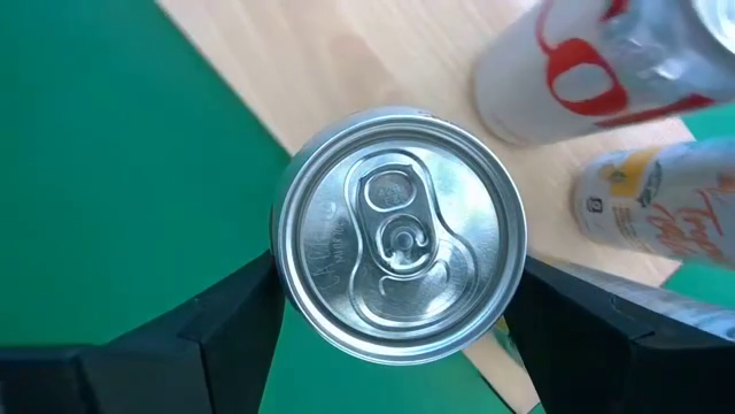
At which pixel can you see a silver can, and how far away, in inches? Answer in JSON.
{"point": [399, 266], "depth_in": 3.6}
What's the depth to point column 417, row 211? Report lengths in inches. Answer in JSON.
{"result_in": 3.6}
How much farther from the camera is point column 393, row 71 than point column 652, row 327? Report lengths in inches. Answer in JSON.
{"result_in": 5.7}
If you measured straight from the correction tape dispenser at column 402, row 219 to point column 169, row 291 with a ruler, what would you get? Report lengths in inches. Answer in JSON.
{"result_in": null}
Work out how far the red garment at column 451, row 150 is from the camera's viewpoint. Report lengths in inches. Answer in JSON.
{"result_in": null}
